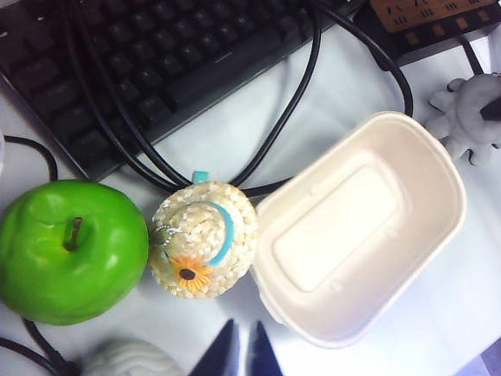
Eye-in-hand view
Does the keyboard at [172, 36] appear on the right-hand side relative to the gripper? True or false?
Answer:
false
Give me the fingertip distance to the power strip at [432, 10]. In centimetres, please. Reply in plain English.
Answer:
From the fingertips, the distance to the power strip at [432, 10] comes to 43.8 cm.
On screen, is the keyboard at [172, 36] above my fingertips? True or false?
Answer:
True.
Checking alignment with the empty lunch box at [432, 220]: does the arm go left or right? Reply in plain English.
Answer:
Relative to the end effector, the empty lunch box at [432, 220] falls on the right.
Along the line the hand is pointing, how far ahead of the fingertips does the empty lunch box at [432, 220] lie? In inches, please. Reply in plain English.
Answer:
The approach-axis offset between the TCP and the empty lunch box at [432, 220] is 9.1 in.
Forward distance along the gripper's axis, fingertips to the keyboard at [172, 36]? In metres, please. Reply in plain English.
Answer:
Along the gripper's pointing direction, the keyboard at [172, 36] lies ahead of the fingertips by 0.245 m.
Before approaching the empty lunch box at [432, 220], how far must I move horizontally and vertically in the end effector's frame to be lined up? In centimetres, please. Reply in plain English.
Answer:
To center the empty lunch box at [432, 220] on the tool axis, the gripper moves 14.4 cm to the right and 13.8 cm down.
